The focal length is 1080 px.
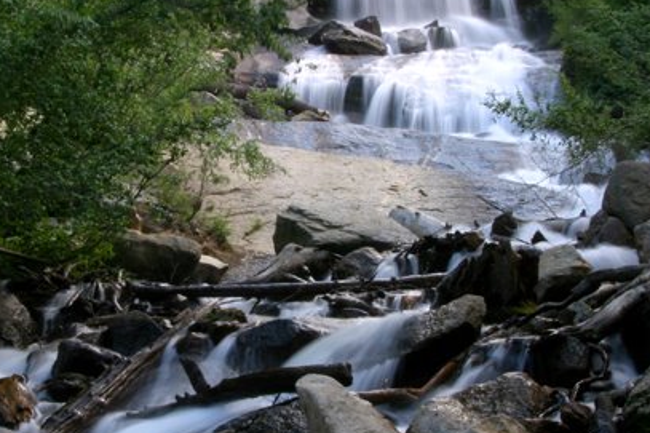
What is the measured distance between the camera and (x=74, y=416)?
22.0 ft

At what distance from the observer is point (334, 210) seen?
11565 millimetres

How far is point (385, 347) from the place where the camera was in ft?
23.5

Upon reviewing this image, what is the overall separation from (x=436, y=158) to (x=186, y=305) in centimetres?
802

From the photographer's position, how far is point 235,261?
466 inches

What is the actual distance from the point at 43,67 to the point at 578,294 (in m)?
3.95

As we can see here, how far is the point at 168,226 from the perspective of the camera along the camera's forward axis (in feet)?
39.4

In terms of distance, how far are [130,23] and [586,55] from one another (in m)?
11.5

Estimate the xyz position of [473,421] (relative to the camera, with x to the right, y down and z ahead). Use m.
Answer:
(0.68, 0.95, 5.12)

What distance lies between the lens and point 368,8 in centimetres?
2625

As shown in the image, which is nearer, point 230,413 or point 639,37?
point 230,413

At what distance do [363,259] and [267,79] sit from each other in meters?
11.4

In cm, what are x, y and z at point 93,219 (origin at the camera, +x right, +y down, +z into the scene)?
(-171, 2, 789)

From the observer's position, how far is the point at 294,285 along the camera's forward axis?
358 inches

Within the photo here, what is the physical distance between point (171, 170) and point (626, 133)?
5.33 meters

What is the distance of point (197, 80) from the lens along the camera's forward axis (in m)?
11.5

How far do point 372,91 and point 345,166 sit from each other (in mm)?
4582

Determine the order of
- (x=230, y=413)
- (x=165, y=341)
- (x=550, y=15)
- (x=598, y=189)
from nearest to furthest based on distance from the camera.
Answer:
(x=230, y=413)
(x=165, y=341)
(x=598, y=189)
(x=550, y=15)

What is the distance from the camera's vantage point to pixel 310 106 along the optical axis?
19572 millimetres

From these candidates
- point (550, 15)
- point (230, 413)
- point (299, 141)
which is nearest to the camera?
point (230, 413)

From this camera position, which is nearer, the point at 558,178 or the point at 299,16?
the point at 558,178

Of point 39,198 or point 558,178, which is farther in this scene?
point 558,178

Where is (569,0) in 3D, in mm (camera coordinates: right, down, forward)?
(4571, -4065, 21012)
